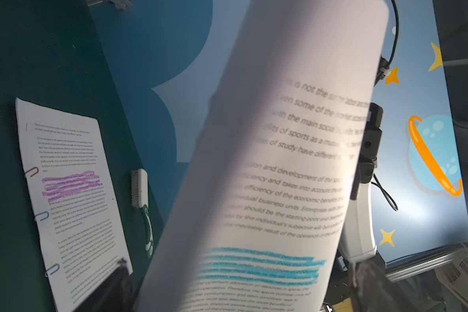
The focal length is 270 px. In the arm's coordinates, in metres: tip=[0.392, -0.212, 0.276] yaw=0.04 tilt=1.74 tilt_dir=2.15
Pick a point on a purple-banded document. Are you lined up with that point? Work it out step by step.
Purple-banded document: pixel (75, 200)
Going straight down, the gripper lands: left of the picture
Gap right in the picture ≈ -0.047 m, after correcting for the viewing angle (in raw pixels, the point is right of the landing spot)
Gap up in the picture ≈ 0.324 m
Picture right, in the arm's axes = (cos(yaw), sin(yaw)) = (cos(0.04), sin(0.04)) = (0.999, 0.040)
Picture up, in the arm's axes = (-sin(yaw), cos(yaw)) = (-0.040, 0.999)
Move = gap right × picture right + gap up × picture up = -0.047 × (0.999, 0.040) + 0.324 × (-0.040, 0.999) = (-0.060, 0.322) m
Target = tip + move = (0.392, -0.212) + (-0.060, 0.322) = (0.332, 0.110) m
Distance to move = √((-0.060)² + 0.322²) = 0.328 m
Lined up (within 0.02 m)? 0.328 ≥ 0.02, so no
